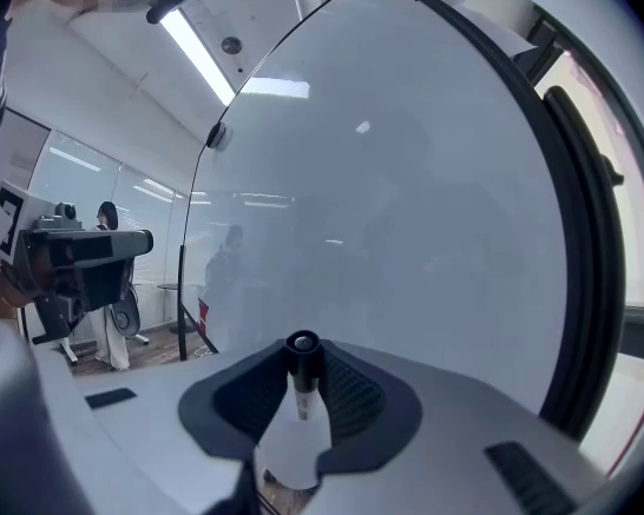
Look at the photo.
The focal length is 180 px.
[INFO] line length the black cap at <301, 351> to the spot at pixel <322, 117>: 25.4 cm
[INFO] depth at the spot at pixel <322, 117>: 19.3 cm
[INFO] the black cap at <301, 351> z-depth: 9.5 cm
